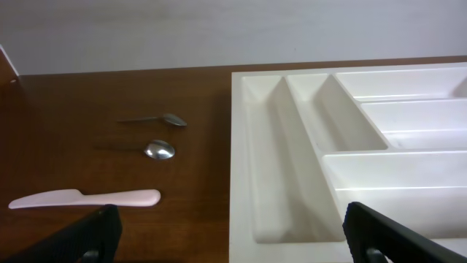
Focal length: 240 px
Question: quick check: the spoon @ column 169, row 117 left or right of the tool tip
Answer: left

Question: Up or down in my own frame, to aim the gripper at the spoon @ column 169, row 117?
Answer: down

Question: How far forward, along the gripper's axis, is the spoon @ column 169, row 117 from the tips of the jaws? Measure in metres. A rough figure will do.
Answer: 0.30

